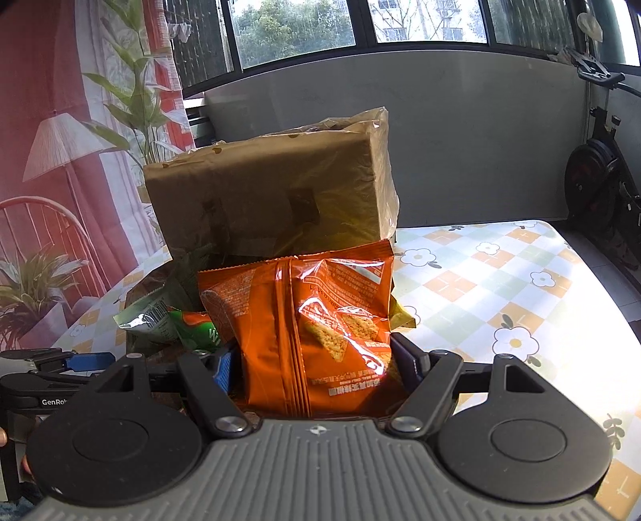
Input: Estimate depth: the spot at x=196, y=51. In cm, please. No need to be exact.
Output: Looks like 139 cm.
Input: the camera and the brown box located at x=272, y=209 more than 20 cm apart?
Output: yes
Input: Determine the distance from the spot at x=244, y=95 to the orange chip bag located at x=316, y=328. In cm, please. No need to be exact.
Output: Looks like 161 cm.
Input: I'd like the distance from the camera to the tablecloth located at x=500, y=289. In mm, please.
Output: 345 mm.
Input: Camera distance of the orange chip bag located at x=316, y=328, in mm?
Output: It's 108 mm away.
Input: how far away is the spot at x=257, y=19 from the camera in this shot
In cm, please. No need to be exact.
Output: About 124 cm.
